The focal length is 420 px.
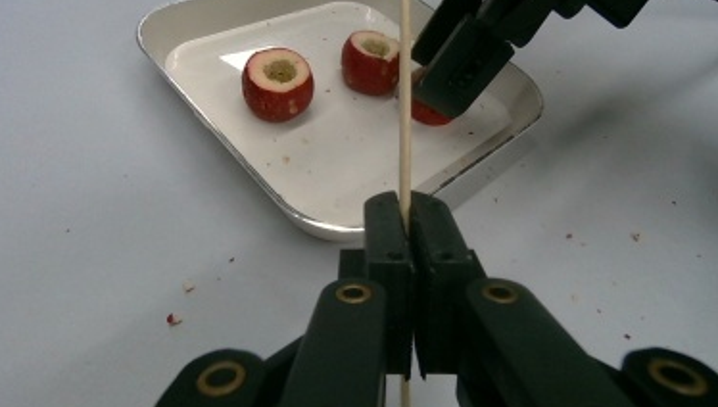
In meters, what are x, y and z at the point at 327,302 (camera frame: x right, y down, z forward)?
(-0.005, 0.016, 0.067)

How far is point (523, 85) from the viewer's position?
0.694 feet

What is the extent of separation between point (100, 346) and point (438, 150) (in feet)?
0.48

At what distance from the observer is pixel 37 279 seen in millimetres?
125

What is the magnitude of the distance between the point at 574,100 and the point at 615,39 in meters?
0.10

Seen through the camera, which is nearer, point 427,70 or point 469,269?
point 469,269

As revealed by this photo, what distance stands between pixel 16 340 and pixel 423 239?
117 mm

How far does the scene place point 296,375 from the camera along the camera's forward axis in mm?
52

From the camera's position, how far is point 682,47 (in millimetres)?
312

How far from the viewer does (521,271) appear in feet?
0.53

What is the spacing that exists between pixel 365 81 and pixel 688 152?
0.19m

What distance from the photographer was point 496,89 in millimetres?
221

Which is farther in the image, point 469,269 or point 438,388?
point 438,388

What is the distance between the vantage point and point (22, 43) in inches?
7.29

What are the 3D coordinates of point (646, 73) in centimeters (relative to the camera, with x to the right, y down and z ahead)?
(19.2, -8.7, 27.6)

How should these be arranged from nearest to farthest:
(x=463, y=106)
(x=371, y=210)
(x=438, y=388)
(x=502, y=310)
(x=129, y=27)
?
(x=502, y=310) < (x=371, y=210) < (x=438, y=388) < (x=463, y=106) < (x=129, y=27)

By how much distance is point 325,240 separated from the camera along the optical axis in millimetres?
152

